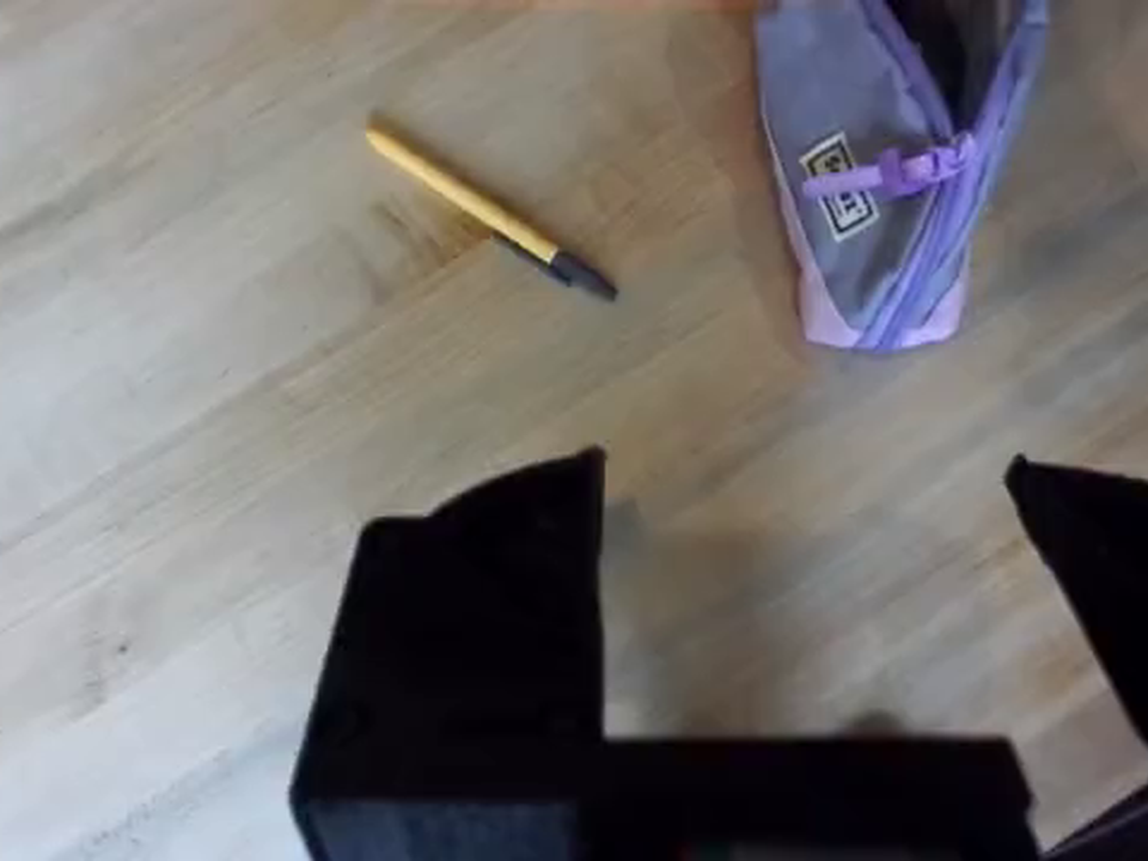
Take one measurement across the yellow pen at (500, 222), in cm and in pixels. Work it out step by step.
Real span: about 14.6 cm
Endpoints: (367, 130), (610, 299)
Span in the image = sqrt((610 - 367)^2 + (299 - 130)^2) = 296 px
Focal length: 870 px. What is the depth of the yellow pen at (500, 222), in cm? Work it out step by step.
Depth = focal length * real span / span in the image = 870 * 14.6 / 296 = 42.9 cm
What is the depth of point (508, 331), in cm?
41.0
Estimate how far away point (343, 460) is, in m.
0.403
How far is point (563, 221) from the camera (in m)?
0.419
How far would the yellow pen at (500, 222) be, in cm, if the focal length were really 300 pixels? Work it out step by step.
Depth = focal length * real span / span in the image = 300 * 14.6 / 296 = 14.8 cm
